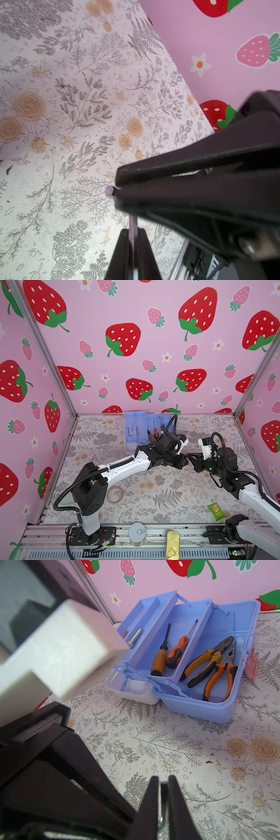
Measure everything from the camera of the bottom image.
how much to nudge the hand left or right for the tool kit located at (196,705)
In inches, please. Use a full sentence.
Relative to the jaws, the side-to-side position of the tool kit located at (196,705) is 2.3 inches to the right.
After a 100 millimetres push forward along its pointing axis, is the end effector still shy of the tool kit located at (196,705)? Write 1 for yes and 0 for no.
1
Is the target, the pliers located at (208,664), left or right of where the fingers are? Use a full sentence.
With respect to the fingers, the pliers located at (208,664) is located on the right.
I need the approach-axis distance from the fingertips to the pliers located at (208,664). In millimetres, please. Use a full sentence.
The forward offset of the pliers located at (208,664) from the gripper's fingertips along the approach axis is 314 millimetres.
